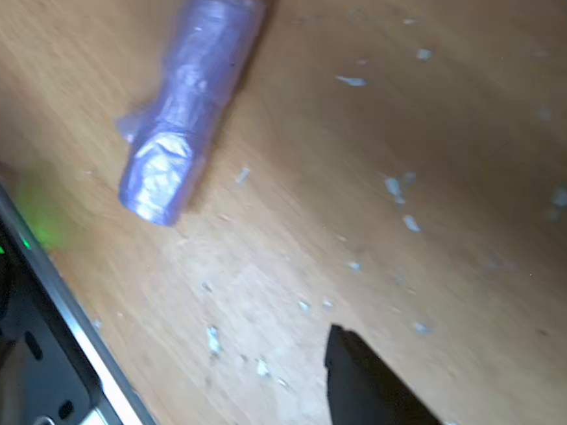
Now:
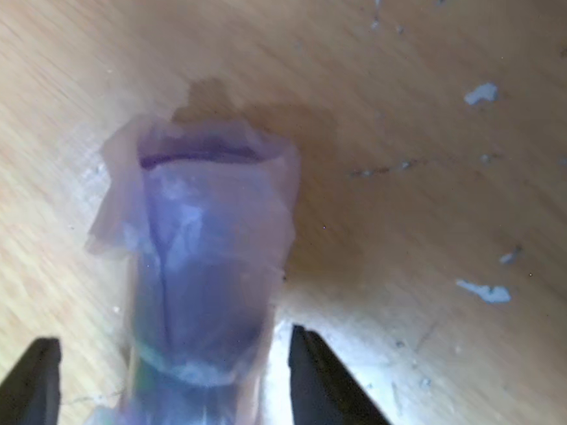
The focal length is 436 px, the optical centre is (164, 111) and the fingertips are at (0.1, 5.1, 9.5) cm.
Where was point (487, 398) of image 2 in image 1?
[352, 140]
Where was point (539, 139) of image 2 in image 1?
[378, 0]
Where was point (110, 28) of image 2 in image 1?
out of view
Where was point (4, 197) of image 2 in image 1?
[107, 46]
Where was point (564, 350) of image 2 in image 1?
[390, 109]
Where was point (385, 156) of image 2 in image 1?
[303, 13]
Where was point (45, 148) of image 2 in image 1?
[134, 19]
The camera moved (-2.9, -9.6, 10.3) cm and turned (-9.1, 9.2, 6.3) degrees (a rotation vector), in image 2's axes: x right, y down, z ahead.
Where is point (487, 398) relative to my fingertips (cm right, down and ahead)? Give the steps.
In image 1: (352, 140)
Lens distortion: small
Without the rotation = (352, 140) rotated by (9.1, -9.2, -6.3) degrees = (273, 55)
Parallax in y = 55 - 398 = -343 px
Pixels from centre = 55 - 111 = -56 px
Depth = (focal length × move down - pixels from centre × move ahead) / parallax = (436 × (-9.6) - (-56) × 10.3) / (-343) = (-4185.6 - (-576.8)) / (-343) = -3608.8 / (-343) = 10.5 cm
Right of the camera ≈ 7.8 cm
Down from the camera ≈ 6.5 cm
Offset = (right, down, depth) - fingertips = (7.8, 6.5, 10.5) - (0.1, 5.1, 9.5) = (7.7, 1.4, 1.0) cm
Between the fingers? no
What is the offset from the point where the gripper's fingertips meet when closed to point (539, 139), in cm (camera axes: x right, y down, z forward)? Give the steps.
In image 1: (378, 0)
Lens distortion: small
Without the rotation = (378, 0) rotated by (9.1, -9.2, -6.3) degrees = (289, -87)
Parallax in x = 289 - 539 = -250 px
Pixels from centre = 289 - 164 = 125 px
Depth = (focal length × move right - pixels from centre × move ahead) / parallax = (436 × (-2.9) - 125 × 10.3) / (-250) = (-1264.4 - 1287.5) / (-250) = -2551.9 / (-250) = 10.2 cm
Right of the camera = (x - centre x) × depth / focal length = (539 - 164) × 10.2 / 436 = 8.8 cm
Down from the camera = (y - centre y) × depth / focal length = (139 - 111) × 10.2 / 436 = 0.7 cm
Offset = (right, down, depth) - fingertips = (8.8, 0.7, 10.2) - (0.1, 5.1, 9.5) = (8.7, -4.4, 0.7) cm
Between the fingers? no
